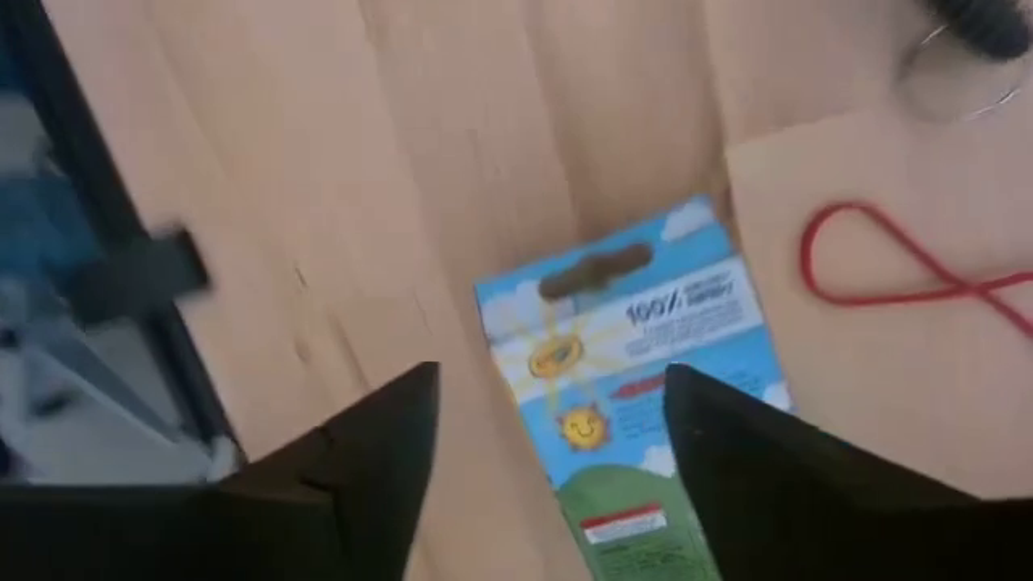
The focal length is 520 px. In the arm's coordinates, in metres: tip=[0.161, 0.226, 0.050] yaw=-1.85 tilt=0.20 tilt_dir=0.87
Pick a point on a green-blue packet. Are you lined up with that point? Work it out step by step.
Green-blue packet: pixel (648, 323)
Spot straight below the gripper: (574, 325)
Offset right in the picture ≈ 0.019 m
Offset up in the picture ≈ 0.001 m
Picture right, in the arm's axes = (cos(yaw), sin(yaw)) = (cos(-1.85), sin(-1.85)) = (-0.276, -0.961)
Picture up, in the arm's axes = (-sin(yaw), cos(yaw)) = (0.961, -0.276)
Move = offset right * picture right + offset up * picture up = 0.019 * (-0.276, -0.961) + 0.001 * (0.961, -0.276) = (-0.004, -0.019) m
Target = tip + move = (0.161, 0.226) + (-0.004, -0.019) = (0.157, 0.207) m
Distance to move = sqrt((-0.004)^2 + (-0.019)^2) = 0.019 m
Lined up (within 0.02 m)? 0.019 < 0.02, so yes
